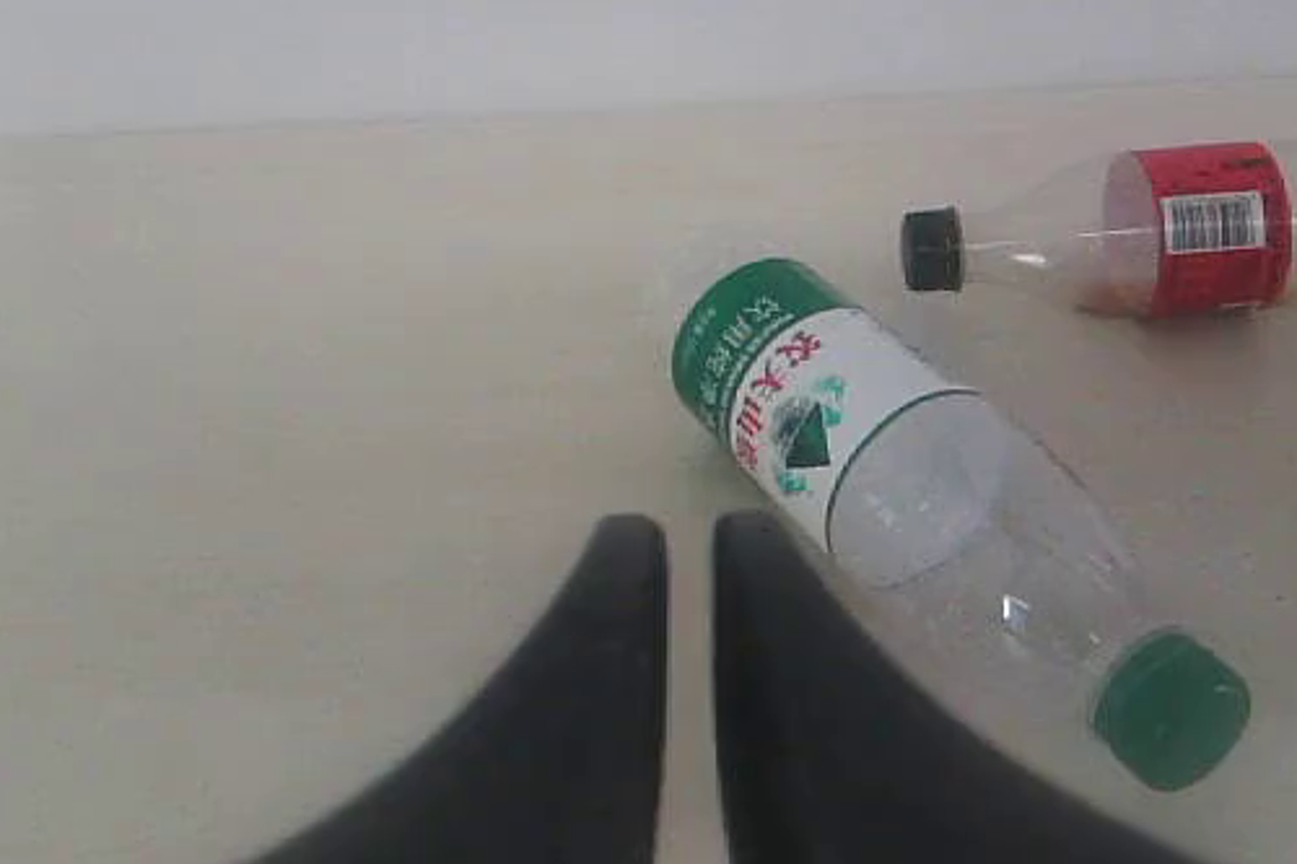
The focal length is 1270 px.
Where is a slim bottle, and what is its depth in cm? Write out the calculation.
Location: (898, 470)
Edge pixels: (685, 316), (1241, 726)
Size in the image = √((1241 − 685)² + (726 − 316)²) = 691 px
True size ≈ 18.8 cm
Distance = focal length × true size / size in the image = 1270 × 18.8 / 691 = 34.6 cm
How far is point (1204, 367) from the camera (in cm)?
45.2
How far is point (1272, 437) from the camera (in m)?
0.415
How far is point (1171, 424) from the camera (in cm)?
42.5
